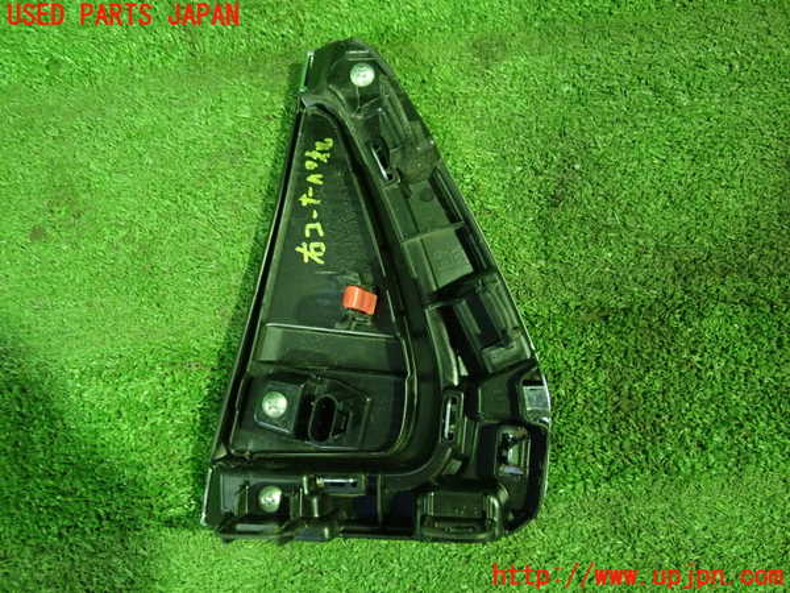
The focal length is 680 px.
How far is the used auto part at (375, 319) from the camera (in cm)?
45.2
